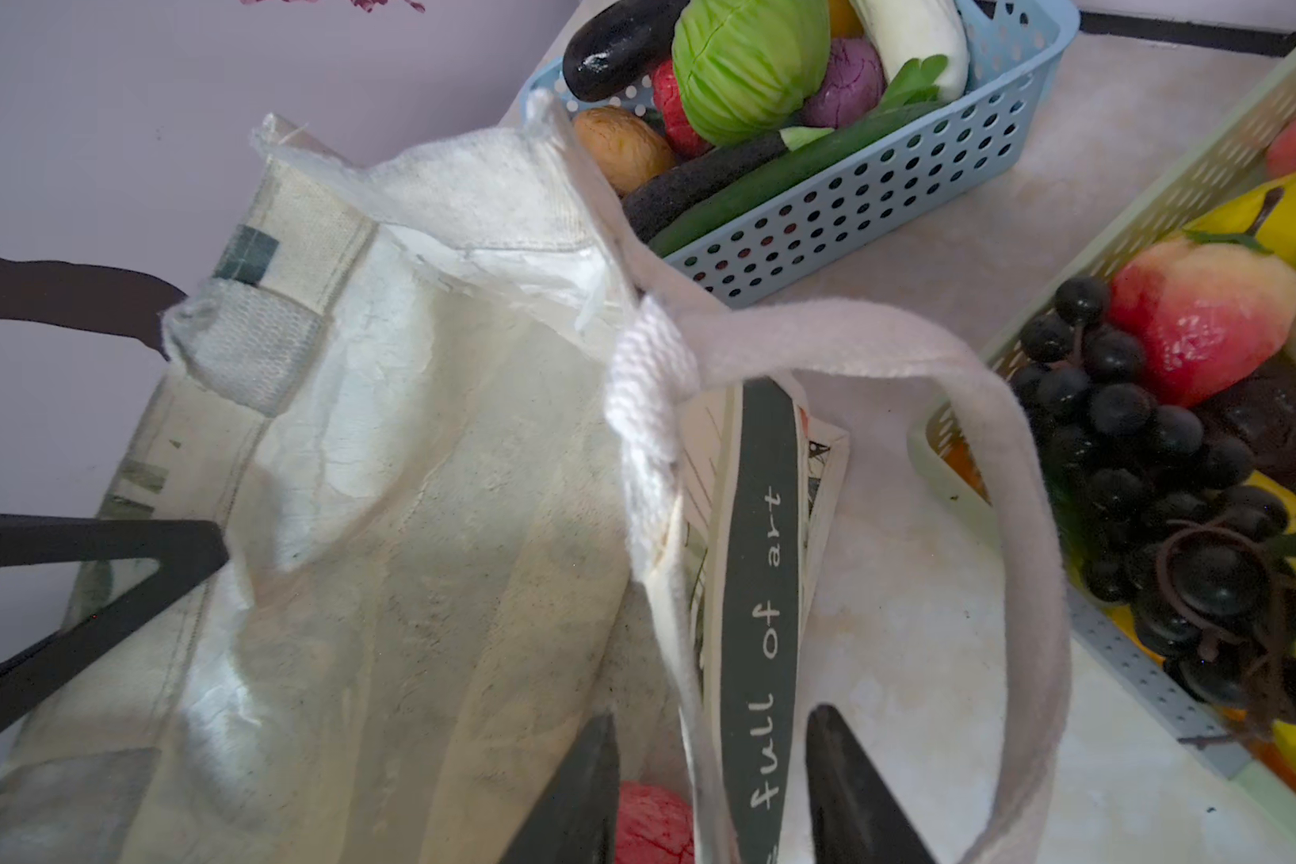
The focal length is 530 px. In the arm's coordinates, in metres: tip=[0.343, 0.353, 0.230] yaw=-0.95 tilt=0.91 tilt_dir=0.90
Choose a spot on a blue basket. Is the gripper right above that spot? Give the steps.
Blue basket: at (956, 145)
Going straight down, the gripper lands at: (706, 739)
Offset right in the picture ~ 0.096 m
Offset up in the picture ~ 0.265 m
Picture right, in the arm's axes = (cos(yaw), sin(yaw)) = (cos(-0.95), sin(-0.95)) = (0.582, -0.813)
Picture up, in the arm's axes = (-sin(yaw), cos(yaw)) = (0.813, 0.582)
Move = offset right * picture right + offset up * picture up = 0.096 * (0.582, -0.813) + 0.265 * (0.813, 0.582) = (0.271, 0.076) m
Goal = tip + move = (0.343, 0.353) + (0.271, 0.076) = (0.614, 0.429) m
Distance to move = sqrt(0.271**2 + 0.076**2) = 0.281 m
Lined up (within 0.02 m)? 0.281 >= 0.02, so no
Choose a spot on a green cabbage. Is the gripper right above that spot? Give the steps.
Green cabbage: at (755, 29)
Going straight down, the gripper lands at: (706, 739)
Offset right in the picture ~ -0.001 m
Offset up in the picture ~ 0.308 m
Picture right, in the arm's axes = (cos(yaw), sin(yaw)) = (cos(-0.95), sin(-0.95)) = (0.582, -0.813)
Picture up, in the arm's axes = (-sin(yaw), cos(yaw)) = (0.813, 0.582)
Move = offset right * picture right + offset up * picture up = -0.001 * (0.582, -0.813) + 0.308 * (0.813, 0.582) = (0.250, 0.180) m
Goal = tip + move = (0.343, 0.353) + (0.250, 0.180) = (0.593, 0.533) m
Distance to move = sqrt(0.250**2 + 0.180**2) = 0.308 m
Lined up (within 0.02 m)? 0.308 >= 0.02, so no
